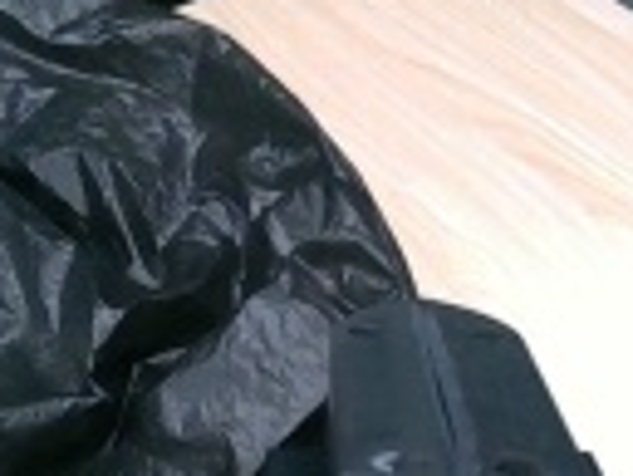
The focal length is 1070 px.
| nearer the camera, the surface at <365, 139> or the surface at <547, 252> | the surface at <547, 252> |
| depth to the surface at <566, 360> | 0.40 metres |
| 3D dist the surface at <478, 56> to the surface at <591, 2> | 0.08 metres |
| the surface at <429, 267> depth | 0.44 metres |
